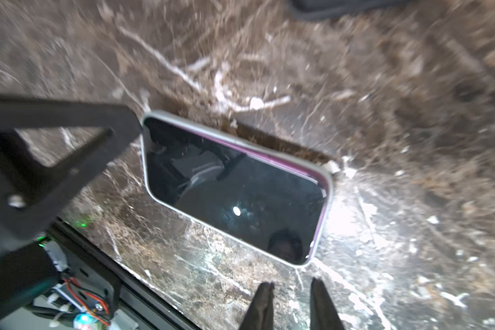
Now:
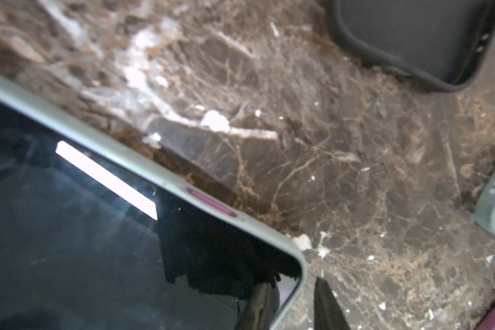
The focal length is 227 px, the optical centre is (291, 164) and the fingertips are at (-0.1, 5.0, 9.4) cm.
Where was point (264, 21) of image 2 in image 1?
[262, 36]
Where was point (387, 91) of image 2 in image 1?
[360, 28]
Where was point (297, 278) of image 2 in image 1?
[326, 189]
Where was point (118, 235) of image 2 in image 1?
[232, 175]
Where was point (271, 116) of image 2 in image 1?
[283, 88]
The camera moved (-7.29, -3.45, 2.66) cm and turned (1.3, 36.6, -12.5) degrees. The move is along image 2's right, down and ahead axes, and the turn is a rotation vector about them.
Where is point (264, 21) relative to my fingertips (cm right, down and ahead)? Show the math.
Match in image 1: (262, 36)
Lens distortion: small
Corrected for the turn = (262, 36) rotated by (-1.3, -36.6, 12.5) degrees = (121, -18)
Disparity in x = 121 - 264 = -143 px
Pixels from centre = 121 - 291 = -170 px
Depth = (focal length * move right - pixels from centre * move ahead) / disparity = (227 * (-7.29) - (-170) * 2.66) / (-143) = (-1654.83 - (-452.2)) / (-143) = -1202.63 / (-143) = 8.4 cm
Right of the camera: about -1.0 cm
Down from the camera: about -4.9 cm
From the fingertips = (right, down, depth) - fingertips = (-1.0, -4.9, 8.4) - (-0.1, 5.0, 9.4) = (-0.9, -9.9, -1.0) cm
Would the fingertips close on that exact spot? no
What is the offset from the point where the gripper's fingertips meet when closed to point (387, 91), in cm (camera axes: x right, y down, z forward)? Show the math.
Match in image 1: (360, 28)
Lens distortion: small
Corrected for the turn = (360, 28) rotated by (-1.3, -36.6, 12.5) degrees = (238, 39)
Disparity in x = 238 - 387 = -149 px
Pixels from centre = 238 - 291 = -53 px
Depth = (focal length * move right - pixels from centre * move ahead) / disparity = (227 * (-7.29) - (-53) * 2.66) / (-149) = (-1654.83 - (-140.98)) / (-149) = -1513.85 / (-149) = 10.2 cm
Right of the camera: about 4.3 cm
Down from the camera: about -3.0 cm
From the fingertips = (right, down, depth) - fingertips = (4.3, -3.0, 10.2) - (-0.1, 5.0, 9.4) = (4.4, -8.0, 0.8) cm
Would the fingertips close on that exact spot? no
